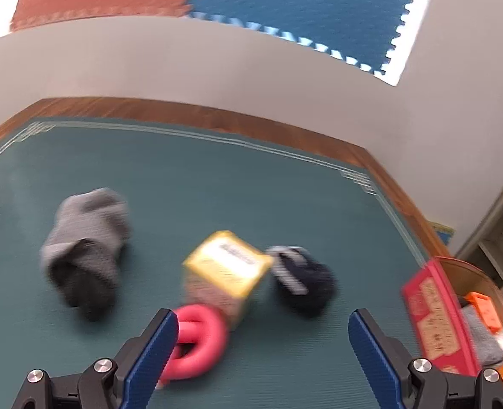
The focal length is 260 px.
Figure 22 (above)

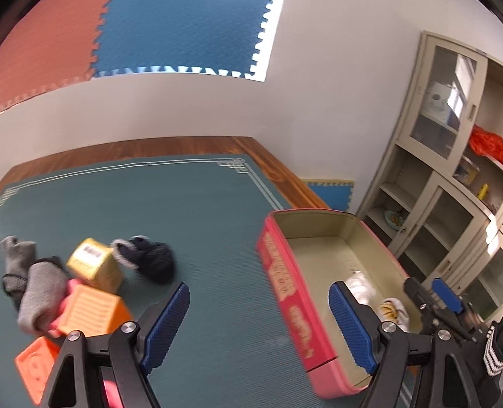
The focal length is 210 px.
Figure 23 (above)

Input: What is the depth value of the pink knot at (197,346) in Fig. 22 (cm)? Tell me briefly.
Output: It's 15.3 centimeters away.
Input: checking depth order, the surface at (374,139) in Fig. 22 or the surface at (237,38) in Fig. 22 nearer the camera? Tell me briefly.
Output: The surface at (237,38) in Fig. 22, it seems.
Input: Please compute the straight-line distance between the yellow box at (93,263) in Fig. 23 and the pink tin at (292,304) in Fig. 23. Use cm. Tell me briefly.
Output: Roughly 22.0 centimeters in a straight line.
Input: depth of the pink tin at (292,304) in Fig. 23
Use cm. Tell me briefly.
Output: 20.9 centimeters, roughly.
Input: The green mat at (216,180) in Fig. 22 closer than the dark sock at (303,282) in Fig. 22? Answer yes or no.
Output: no
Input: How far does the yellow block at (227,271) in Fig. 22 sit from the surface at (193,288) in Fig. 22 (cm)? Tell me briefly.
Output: Somewhere around 3.1 centimeters.
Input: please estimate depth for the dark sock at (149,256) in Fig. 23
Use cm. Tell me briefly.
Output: Approximately 20.9 centimeters.
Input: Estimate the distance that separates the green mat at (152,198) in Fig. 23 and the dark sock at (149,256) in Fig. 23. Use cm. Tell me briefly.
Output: ~18.7 centimeters
